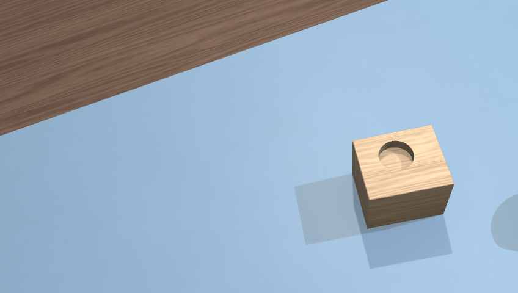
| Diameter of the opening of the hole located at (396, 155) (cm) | 3.0 |
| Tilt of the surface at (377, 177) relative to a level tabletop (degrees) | 0 |
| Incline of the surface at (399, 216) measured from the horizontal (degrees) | 90 |
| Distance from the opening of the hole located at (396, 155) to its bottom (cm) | 1.1 |
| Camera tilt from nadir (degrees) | 32 |
